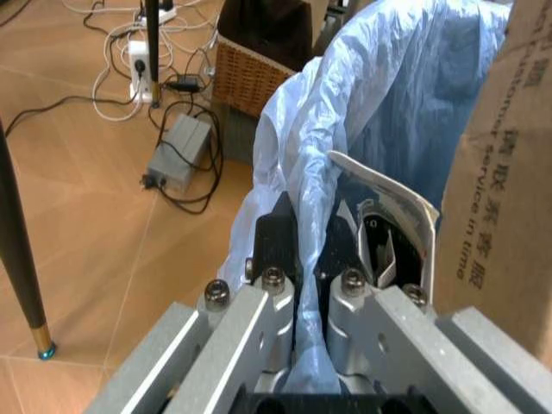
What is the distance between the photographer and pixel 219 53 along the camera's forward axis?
0.888m

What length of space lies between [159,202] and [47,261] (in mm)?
307

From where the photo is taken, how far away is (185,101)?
1.172 meters

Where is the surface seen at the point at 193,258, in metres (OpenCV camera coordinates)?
(-0.235, 0.111, 0.823)

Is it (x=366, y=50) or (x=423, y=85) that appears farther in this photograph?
(x=423, y=85)

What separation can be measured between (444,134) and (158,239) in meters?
0.801

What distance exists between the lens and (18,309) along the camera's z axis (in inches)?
25.78

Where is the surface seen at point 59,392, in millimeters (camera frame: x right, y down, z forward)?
(-456, 296, 592)

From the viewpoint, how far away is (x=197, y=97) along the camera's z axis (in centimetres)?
121.2

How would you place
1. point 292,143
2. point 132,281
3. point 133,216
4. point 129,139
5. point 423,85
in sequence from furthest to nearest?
1. point 129,139
2. point 133,216
3. point 132,281
4. point 423,85
5. point 292,143

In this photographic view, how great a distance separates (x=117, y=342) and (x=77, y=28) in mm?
1194

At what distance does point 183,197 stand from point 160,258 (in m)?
0.183

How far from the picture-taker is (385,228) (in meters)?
0.149

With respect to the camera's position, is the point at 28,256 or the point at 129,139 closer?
the point at 28,256

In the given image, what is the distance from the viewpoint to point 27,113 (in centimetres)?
96.3

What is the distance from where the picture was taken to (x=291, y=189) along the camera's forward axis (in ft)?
0.358

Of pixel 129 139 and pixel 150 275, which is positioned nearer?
pixel 150 275

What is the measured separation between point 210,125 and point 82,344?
666 mm

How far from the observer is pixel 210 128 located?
41.96 inches

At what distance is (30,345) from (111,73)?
865 mm

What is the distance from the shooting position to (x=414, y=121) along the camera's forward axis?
17.1cm

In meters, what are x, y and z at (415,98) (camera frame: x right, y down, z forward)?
(0.084, -0.048, 0.163)

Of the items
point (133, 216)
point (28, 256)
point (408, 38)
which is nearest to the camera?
point (408, 38)
